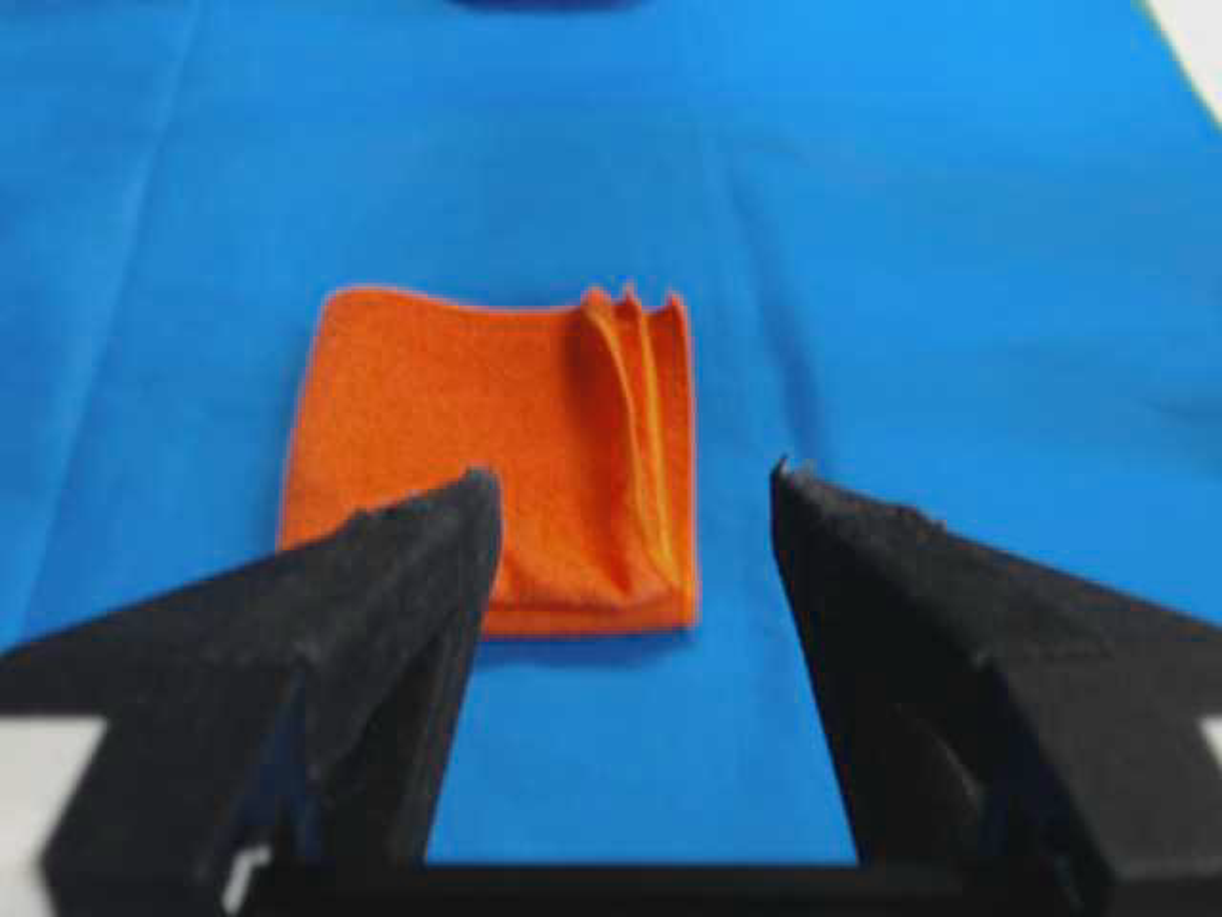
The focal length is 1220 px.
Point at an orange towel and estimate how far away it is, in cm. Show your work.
Location: (562, 400)
Edges: (289, 462), (692, 462)
Size in pixels = 692 - 289 = 403 px
Actual size: about 14.9 cm
Depth = focal length * actual size / size in pixels = 1220 * 14.9 / 403 = 45.1 cm
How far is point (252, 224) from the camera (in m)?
0.550
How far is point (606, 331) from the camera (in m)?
0.482
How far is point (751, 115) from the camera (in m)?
0.598
